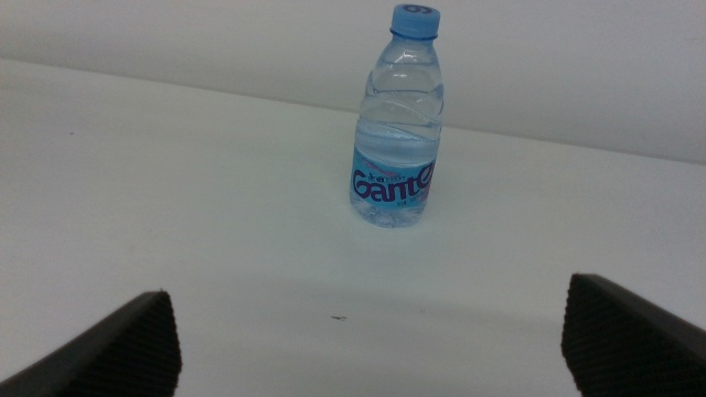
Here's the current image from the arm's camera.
What distance is the spot at pixel (259, 40) from the camera at?
=> ~59.3 cm
What distance is the spot at pixel (691, 364) from the camera at?
=> ~8.0 cm
What distance is the spot at pixel (373, 33) from the camera at?
=> ~57.4 cm
What distance is the spot at pixel (124, 248) from the camera at?
=> ~34.7 cm
What distance is the spot at pixel (232, 358) from the camera at?
=> ~28.1 cm
What distance is the spot at pixel (174, 107) from the camera at?
=> ~54.0 cm
How far is the spot at pixel (366, 161) from me, looking through this camera?
=> ~35.9 cm
How much is the distance from the spot at pixel (373, 33) to the spot at pixel (232, 358)?
=> ~41.8 cm
